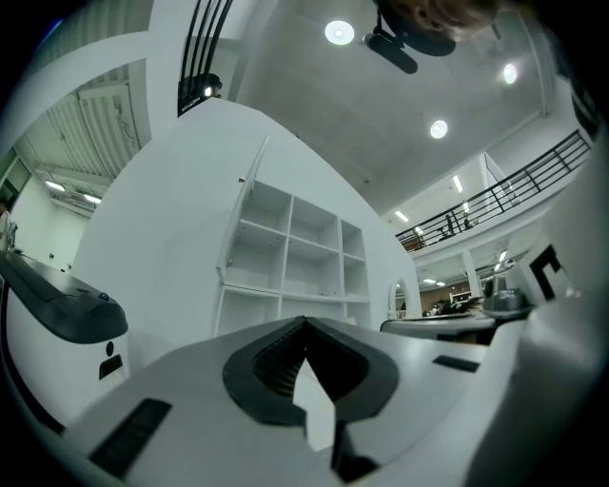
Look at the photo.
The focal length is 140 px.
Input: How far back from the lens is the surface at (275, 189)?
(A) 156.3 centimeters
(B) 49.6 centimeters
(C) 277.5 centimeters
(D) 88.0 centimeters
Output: (D) 88.0 centimeters
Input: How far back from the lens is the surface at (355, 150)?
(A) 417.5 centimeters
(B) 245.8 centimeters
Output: (A) 417.5 centimeters
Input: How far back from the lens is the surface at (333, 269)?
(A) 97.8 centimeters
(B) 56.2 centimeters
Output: (A) 97.8 centimeters
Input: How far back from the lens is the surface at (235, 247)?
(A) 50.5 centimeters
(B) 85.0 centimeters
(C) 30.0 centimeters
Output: (B) 85.0 centimeters
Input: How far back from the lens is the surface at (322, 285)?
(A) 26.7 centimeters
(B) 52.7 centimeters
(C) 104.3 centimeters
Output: (C) 104.3 centimeters
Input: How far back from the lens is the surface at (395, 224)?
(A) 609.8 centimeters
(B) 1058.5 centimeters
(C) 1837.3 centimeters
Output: (A) 609.8 centimeters
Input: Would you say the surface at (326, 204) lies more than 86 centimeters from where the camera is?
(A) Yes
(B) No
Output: (A) Yes
